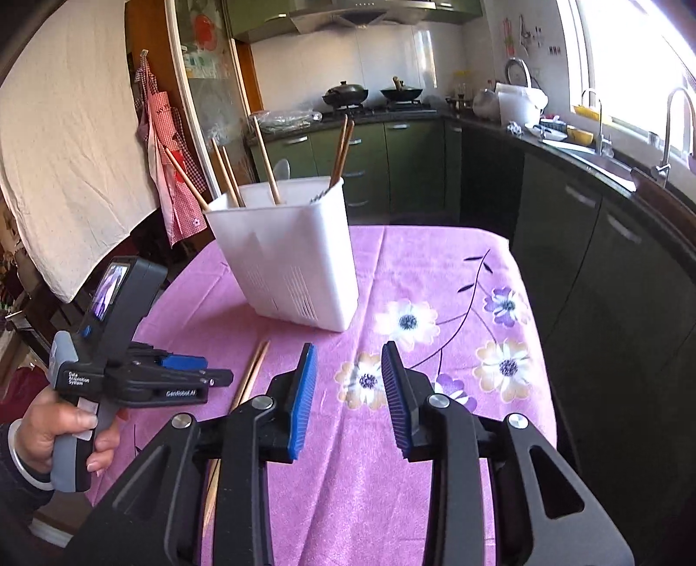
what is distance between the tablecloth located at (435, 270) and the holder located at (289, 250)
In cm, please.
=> 21.4 cm
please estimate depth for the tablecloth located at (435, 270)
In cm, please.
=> 35.8 cm
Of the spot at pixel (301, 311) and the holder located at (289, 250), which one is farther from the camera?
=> the spot at pixel (301, 311)
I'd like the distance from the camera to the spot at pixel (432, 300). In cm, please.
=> 31.7 cm
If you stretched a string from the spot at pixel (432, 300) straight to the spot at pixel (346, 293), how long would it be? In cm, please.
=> 11.1 cm
